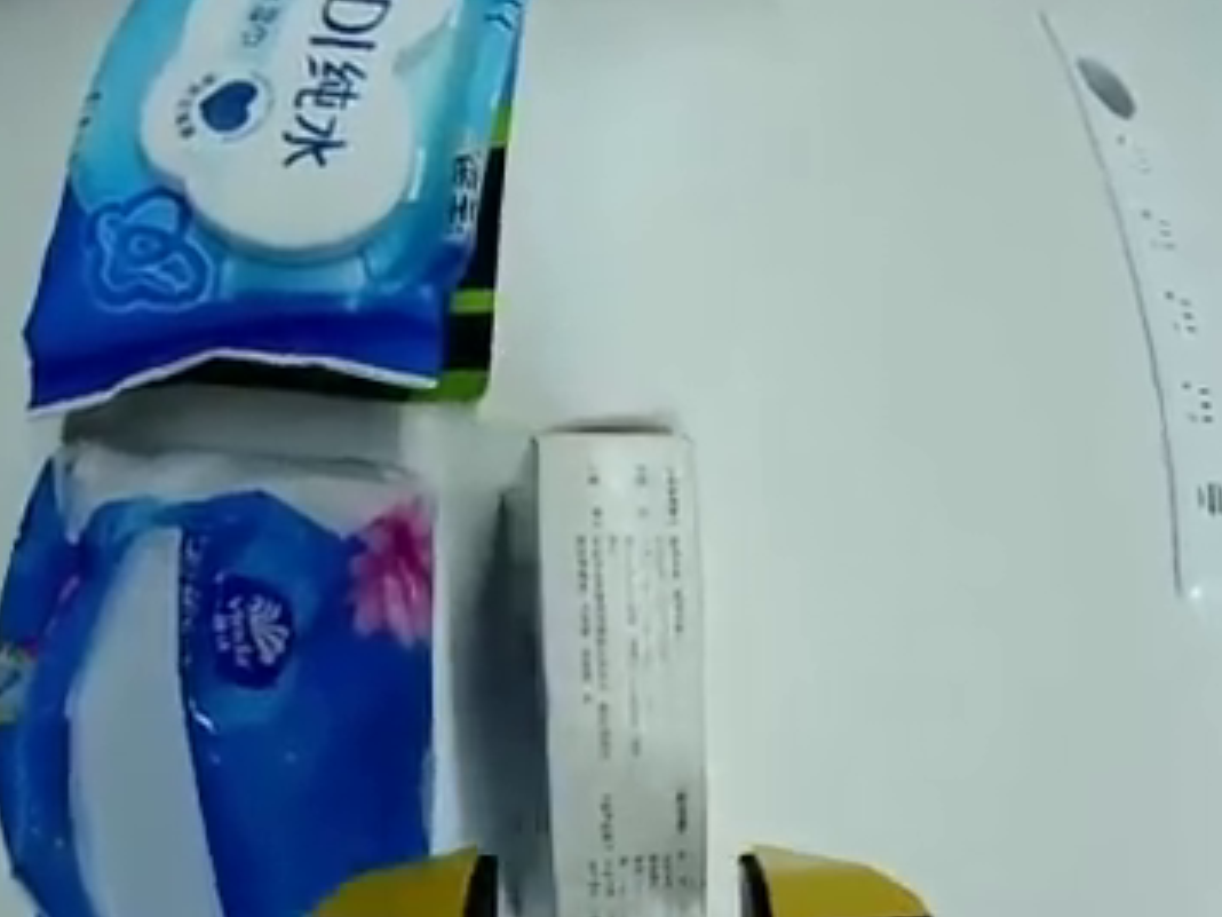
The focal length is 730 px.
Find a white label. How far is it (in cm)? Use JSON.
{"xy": [619, 534], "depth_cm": 11.9}
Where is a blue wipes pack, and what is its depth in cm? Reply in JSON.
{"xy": [276, 173], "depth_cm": 13.5}
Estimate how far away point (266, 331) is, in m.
0.130
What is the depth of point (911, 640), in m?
0.198
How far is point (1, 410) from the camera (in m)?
0.151
